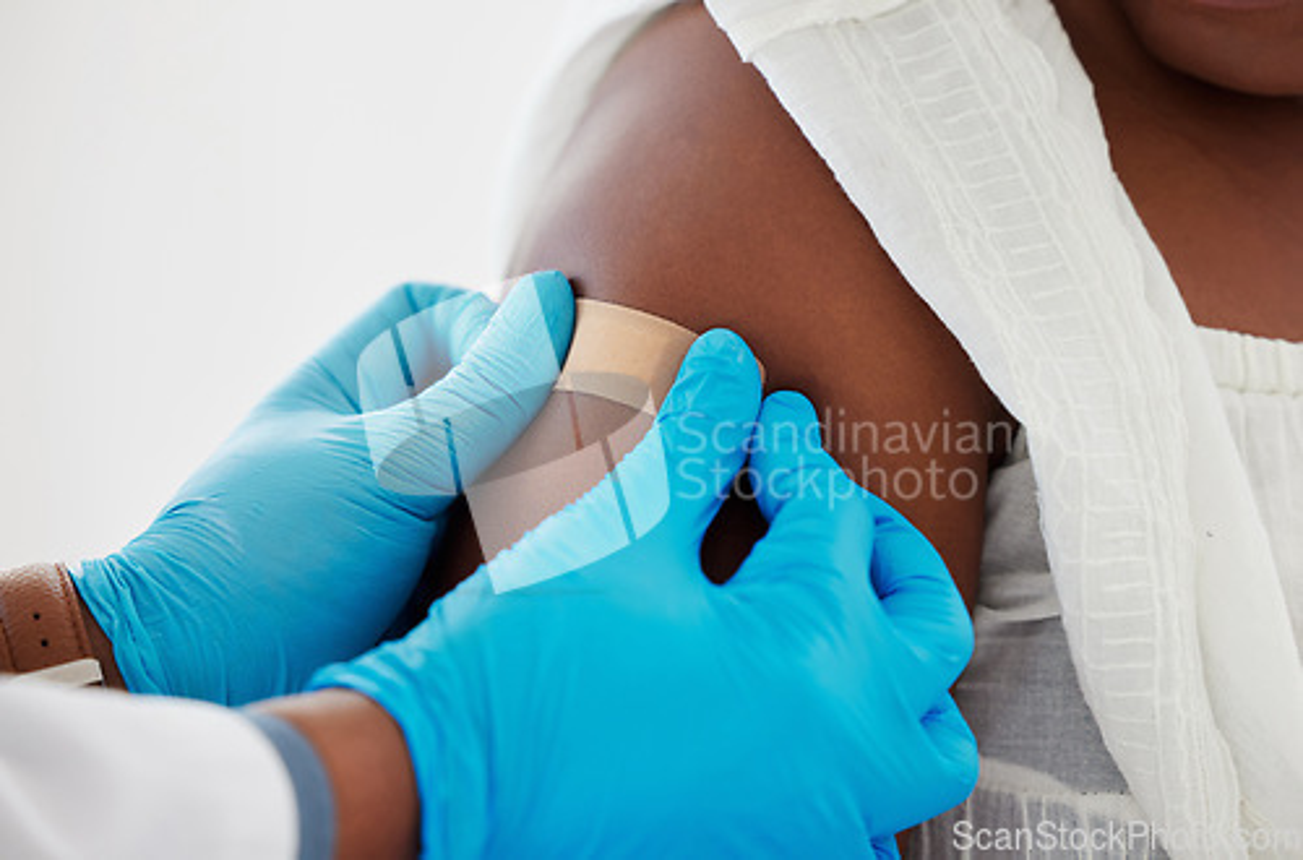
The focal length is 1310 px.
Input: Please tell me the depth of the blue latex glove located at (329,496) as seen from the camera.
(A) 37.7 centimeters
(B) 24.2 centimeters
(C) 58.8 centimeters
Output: (A)
